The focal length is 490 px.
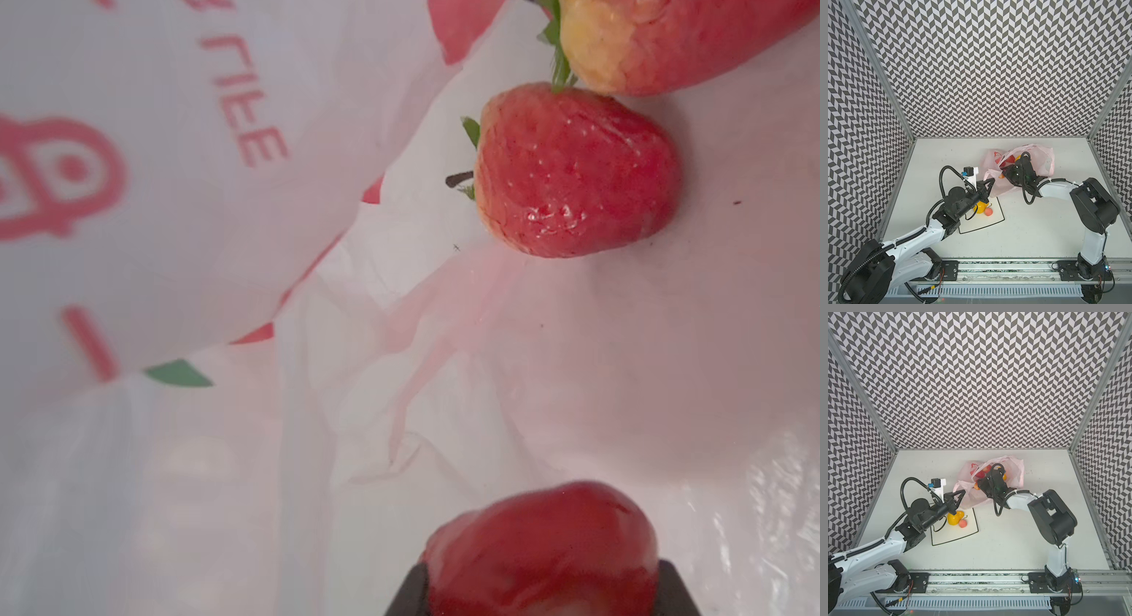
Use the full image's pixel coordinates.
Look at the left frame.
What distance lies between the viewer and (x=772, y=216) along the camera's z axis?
10.9 centimetres

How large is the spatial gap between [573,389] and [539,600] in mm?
112

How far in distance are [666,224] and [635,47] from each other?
0.163ft

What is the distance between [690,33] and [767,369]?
80mm

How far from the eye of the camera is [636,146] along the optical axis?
122mm

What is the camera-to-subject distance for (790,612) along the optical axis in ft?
0.361

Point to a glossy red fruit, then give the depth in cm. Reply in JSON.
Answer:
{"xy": [538, 527], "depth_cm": 7.4}

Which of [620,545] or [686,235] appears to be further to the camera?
[686,235]

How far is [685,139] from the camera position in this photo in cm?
12.8

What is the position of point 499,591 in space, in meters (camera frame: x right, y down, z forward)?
(0.014, 0.039, 0.072)

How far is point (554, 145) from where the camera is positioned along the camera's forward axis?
0.412 feet

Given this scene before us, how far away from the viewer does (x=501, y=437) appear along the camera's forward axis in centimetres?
21.1

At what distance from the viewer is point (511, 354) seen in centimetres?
20.2

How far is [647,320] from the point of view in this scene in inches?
5.66

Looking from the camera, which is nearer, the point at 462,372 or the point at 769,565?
the point at 769,565

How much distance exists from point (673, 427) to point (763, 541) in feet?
0.113

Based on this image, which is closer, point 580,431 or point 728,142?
point 728,142

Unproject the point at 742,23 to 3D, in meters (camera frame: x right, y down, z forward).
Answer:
(0.075, -0.060, 0.097)
